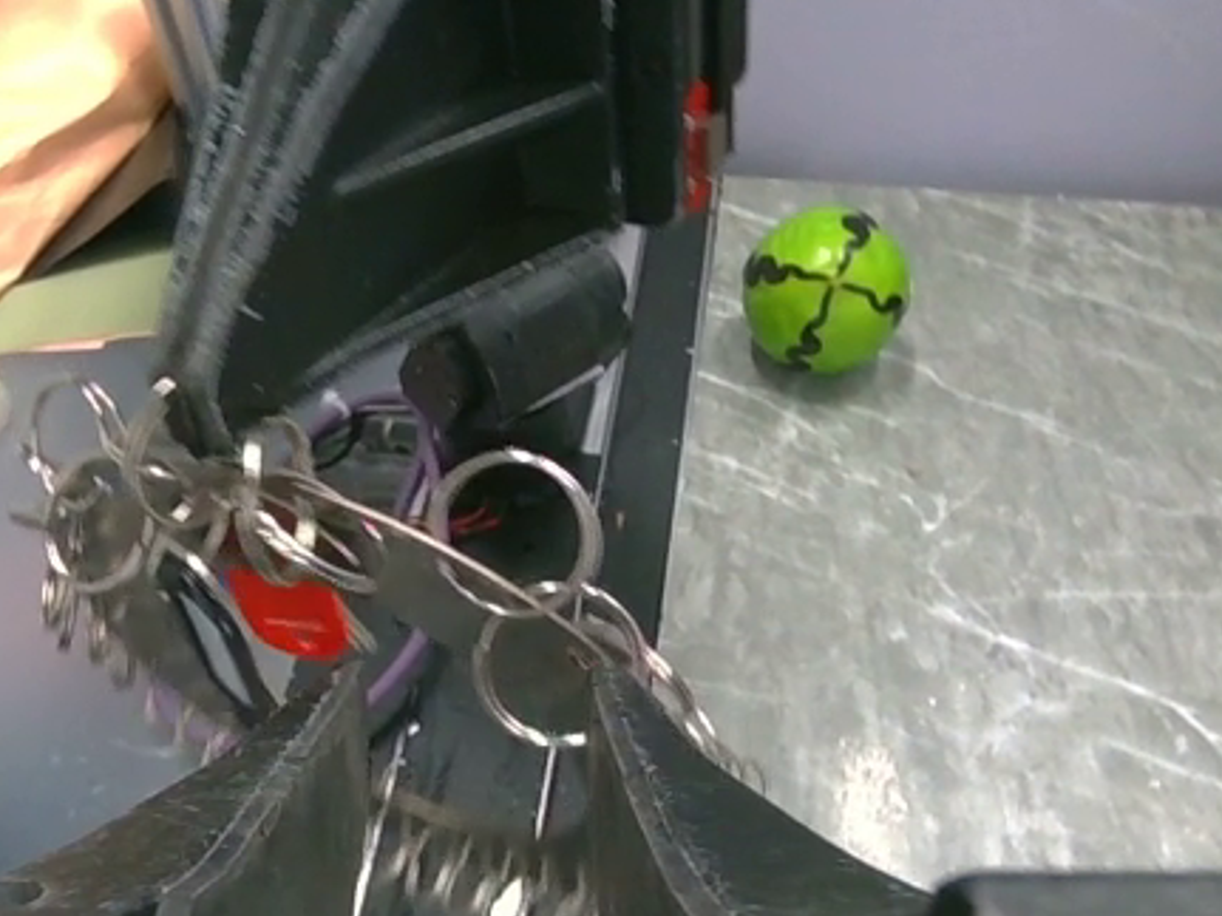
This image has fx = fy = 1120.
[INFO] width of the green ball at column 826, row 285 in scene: 0.08 metres
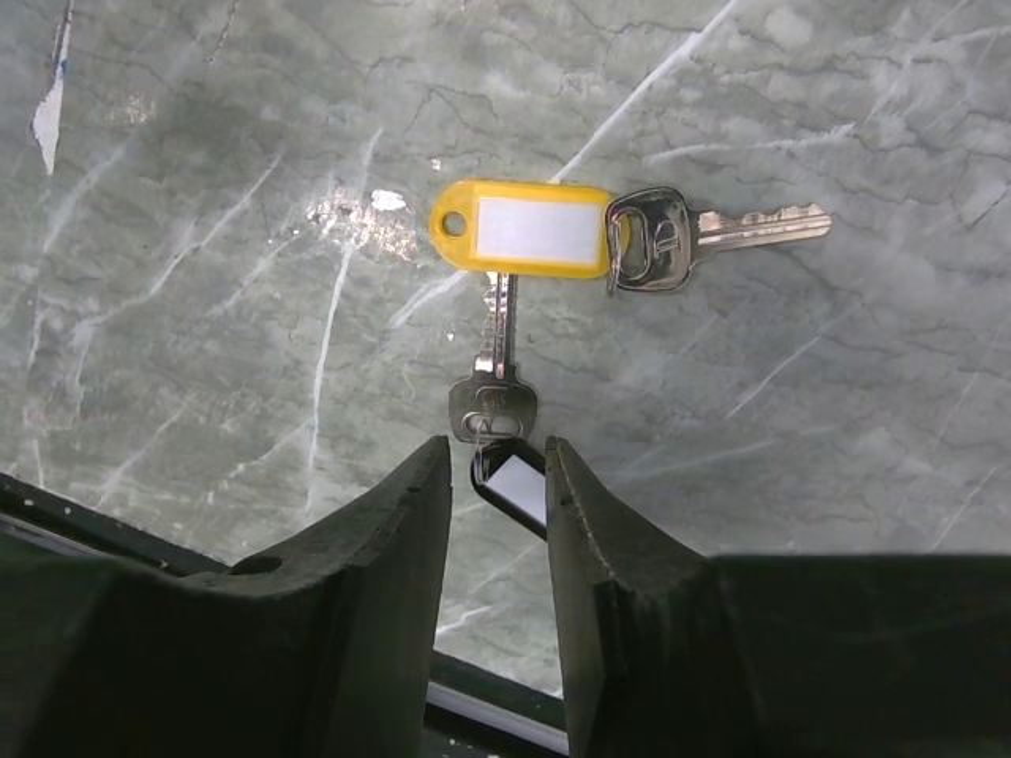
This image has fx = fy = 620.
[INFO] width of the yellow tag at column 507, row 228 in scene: 0.02 metres
